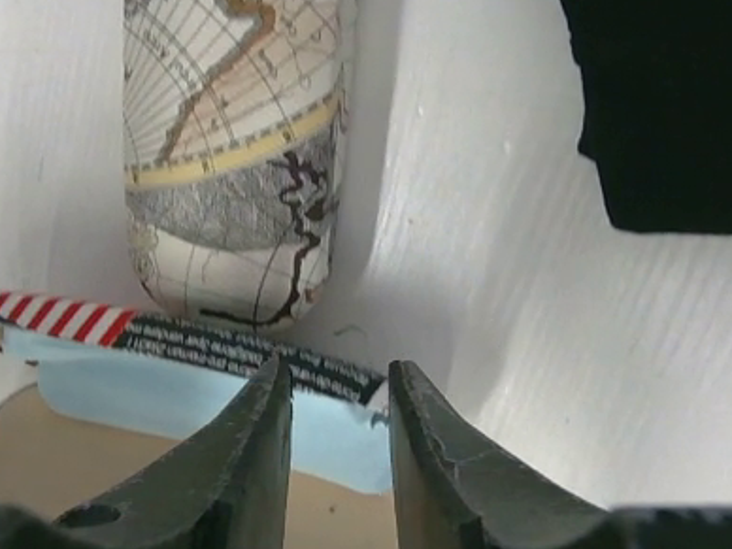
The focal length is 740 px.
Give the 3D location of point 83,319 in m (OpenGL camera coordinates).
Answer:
(-0.081, -0.013, -0.208)

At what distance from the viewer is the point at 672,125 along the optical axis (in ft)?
0.584

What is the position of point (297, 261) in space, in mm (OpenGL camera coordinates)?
(-19, 4, -202)

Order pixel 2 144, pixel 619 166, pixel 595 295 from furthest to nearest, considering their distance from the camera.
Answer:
pixel 2 144, pixel 595 295, pixel 619 166

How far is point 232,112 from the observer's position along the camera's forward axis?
7.51 inches

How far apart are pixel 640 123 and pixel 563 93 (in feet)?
0.095

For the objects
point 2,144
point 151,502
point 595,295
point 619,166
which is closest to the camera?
point 151,502

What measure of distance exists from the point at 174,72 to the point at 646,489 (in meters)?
0.180

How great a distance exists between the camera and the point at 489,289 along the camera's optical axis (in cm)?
22.0

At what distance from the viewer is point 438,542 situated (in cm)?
7.1

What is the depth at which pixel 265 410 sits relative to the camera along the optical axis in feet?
0.365

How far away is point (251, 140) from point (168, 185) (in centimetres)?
2.7

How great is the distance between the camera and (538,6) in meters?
0.199

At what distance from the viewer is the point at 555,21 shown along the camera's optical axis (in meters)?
0.199

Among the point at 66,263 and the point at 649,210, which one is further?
the point at 66,263

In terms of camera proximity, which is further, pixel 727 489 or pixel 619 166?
pixel 727 489

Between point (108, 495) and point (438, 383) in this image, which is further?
point (438, 383)

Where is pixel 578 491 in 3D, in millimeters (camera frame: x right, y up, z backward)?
(65, -67, -226)

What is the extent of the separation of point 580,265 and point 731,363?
0.162ft

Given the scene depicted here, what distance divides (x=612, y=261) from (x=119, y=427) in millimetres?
173

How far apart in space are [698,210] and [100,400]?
0.194 metres

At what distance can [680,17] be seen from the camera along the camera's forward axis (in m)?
0.175

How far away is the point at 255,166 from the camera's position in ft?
0.636
